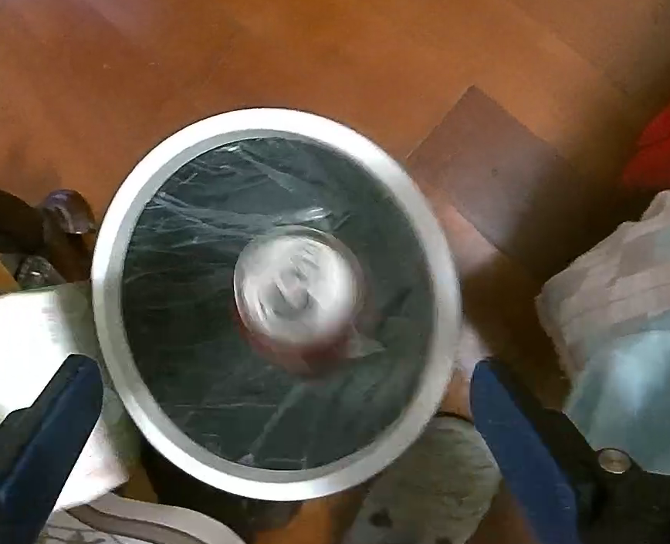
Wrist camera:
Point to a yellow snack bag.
This photo doesn't show any yellow snack bag.

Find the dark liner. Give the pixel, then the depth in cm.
(197, 259), 38.9 cm

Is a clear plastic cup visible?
no

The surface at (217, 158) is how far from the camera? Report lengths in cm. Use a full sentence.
The distance between the lens and the surface at (217, 158) is 31.0 cm.

